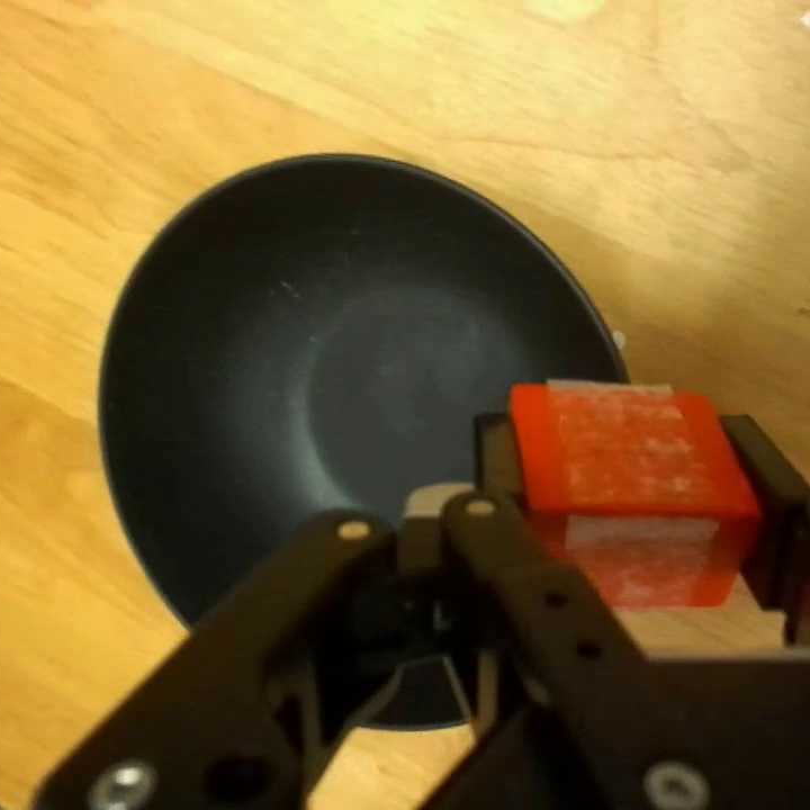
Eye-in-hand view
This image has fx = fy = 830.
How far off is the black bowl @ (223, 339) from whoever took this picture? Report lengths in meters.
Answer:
roughly 0.29 m
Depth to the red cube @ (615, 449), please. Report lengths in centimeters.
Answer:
roughly 15 cm
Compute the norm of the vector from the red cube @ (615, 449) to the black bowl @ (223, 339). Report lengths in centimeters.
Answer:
roughly 18 cm
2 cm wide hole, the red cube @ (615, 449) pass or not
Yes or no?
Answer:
no
